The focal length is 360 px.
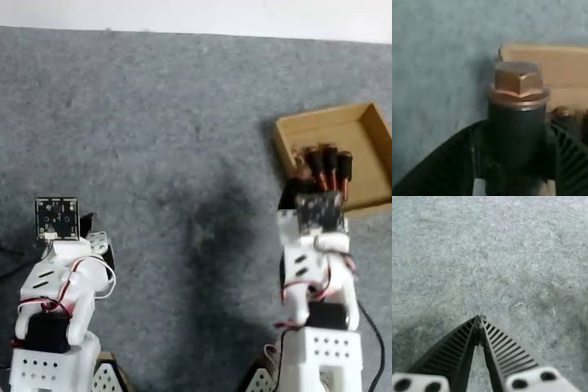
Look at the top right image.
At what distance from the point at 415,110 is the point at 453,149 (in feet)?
0.532

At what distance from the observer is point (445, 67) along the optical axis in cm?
30.6

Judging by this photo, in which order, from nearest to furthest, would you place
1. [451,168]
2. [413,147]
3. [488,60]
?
[451,168] → [413,147] → [488,60]

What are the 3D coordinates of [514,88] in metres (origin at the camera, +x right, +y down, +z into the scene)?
(0.007, -0.003, 0.111)

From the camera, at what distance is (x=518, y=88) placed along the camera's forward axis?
0.362 ft

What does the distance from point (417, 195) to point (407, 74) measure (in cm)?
20.8

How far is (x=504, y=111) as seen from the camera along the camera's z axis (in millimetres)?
111

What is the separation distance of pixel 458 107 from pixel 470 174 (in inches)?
6.75

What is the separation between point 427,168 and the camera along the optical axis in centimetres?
10.4

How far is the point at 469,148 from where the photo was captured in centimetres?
11.3

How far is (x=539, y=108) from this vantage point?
0.113 meters

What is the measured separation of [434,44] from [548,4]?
162 millimetres

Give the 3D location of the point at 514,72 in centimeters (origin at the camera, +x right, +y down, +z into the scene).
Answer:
(0.7, -0.8, 11.0)

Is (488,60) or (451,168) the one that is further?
(488,60)

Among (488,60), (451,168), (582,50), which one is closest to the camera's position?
(451,168)

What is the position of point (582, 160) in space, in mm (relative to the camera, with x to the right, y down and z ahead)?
(27, 19, 106)

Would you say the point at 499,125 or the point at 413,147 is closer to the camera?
the point at 499,125

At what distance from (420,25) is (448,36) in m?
0.028

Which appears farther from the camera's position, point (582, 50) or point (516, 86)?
point (582, 50)

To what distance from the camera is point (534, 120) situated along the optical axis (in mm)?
113

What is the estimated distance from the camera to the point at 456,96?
286 mm

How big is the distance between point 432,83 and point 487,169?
0.182m

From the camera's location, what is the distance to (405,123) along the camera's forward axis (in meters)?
0.260
